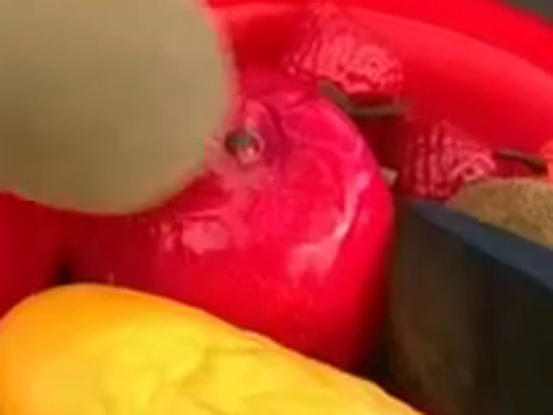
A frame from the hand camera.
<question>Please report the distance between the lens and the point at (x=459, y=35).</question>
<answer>24 cm, roughly.</answer>
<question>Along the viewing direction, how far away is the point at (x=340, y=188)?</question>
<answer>18 cm, roughly.</answer>
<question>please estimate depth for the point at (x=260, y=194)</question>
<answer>18 cm, roughly.</answer>
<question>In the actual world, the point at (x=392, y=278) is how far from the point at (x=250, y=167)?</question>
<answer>About 6 cm, straight-line.</answer>
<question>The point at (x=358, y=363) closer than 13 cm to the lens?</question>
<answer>No</answer>
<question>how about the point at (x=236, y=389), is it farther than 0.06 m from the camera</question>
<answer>Yes</answer>
